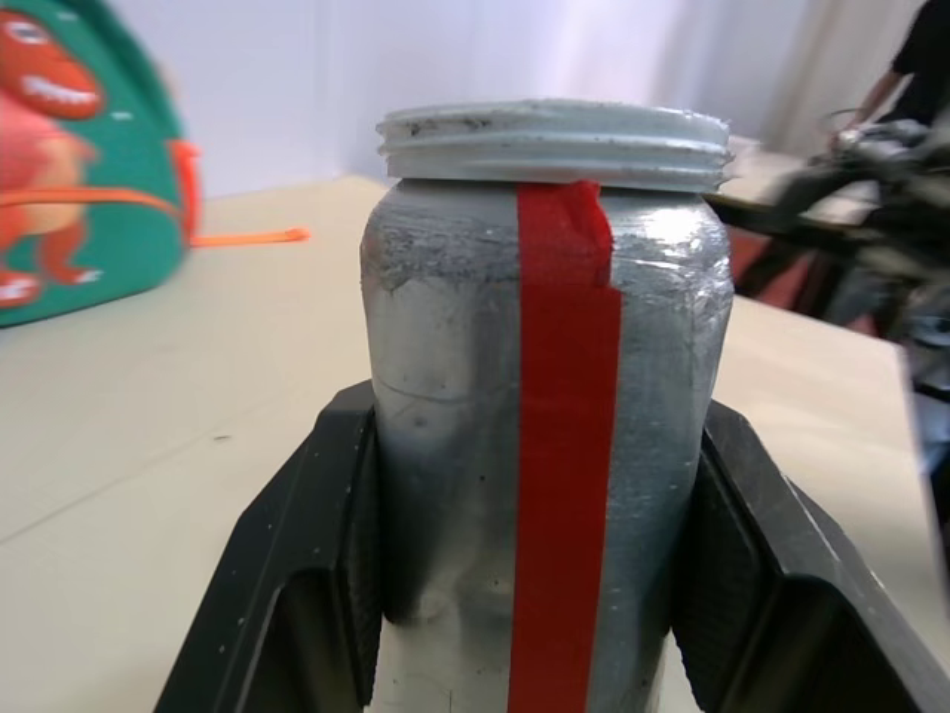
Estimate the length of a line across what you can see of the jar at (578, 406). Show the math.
True size ~ 3.9 cm
Edge pixels: (377, 406), (707, 406)
Size in the image = 707 - 377 = 330 px
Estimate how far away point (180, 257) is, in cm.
51.9
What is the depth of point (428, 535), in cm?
7.0
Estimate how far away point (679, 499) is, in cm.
6.8
